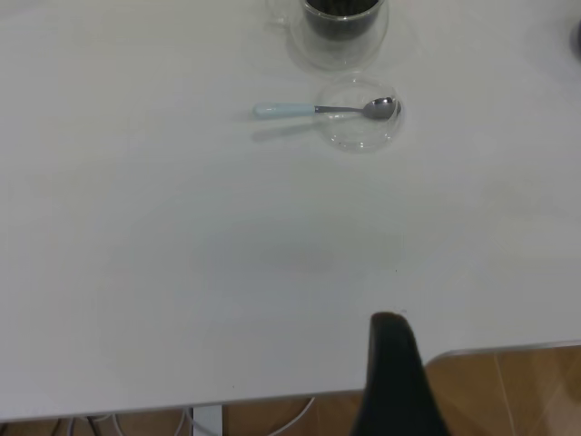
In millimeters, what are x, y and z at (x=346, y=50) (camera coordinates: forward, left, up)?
(565, -50, 177)

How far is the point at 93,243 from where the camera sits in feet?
1.655

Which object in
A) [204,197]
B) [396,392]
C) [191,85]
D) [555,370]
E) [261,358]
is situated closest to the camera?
[396,392]

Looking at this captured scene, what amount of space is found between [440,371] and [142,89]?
905mm

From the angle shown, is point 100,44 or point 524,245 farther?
point 100,44

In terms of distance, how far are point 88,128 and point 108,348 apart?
0.227 m

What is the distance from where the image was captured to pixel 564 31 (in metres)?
0.603

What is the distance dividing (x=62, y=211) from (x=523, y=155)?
17.23 inches

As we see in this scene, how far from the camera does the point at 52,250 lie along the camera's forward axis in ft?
1.649

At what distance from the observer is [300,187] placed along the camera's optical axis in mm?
526

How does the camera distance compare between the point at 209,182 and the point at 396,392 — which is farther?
the point at 209,182

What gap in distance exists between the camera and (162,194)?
52.5cm

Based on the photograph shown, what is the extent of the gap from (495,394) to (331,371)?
0.864 m

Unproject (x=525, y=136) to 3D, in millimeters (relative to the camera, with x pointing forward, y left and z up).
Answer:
(546, -222, 86)

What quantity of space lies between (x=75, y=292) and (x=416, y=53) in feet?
1.359

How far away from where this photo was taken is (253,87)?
1.900ft

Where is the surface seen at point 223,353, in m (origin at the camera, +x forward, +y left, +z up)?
(0.459, 0.060, -0.107)

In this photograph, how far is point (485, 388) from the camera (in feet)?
3.901

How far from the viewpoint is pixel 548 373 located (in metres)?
1.202

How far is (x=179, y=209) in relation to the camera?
1.700 ft

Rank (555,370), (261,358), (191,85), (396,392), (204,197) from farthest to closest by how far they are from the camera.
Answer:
1. (555,370)
2. (191,85)
3. (204,197)
4. (261,358)
5. (396,392)

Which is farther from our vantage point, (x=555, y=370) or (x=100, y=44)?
(x=555, y=370)

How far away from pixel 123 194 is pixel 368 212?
0.230 meters
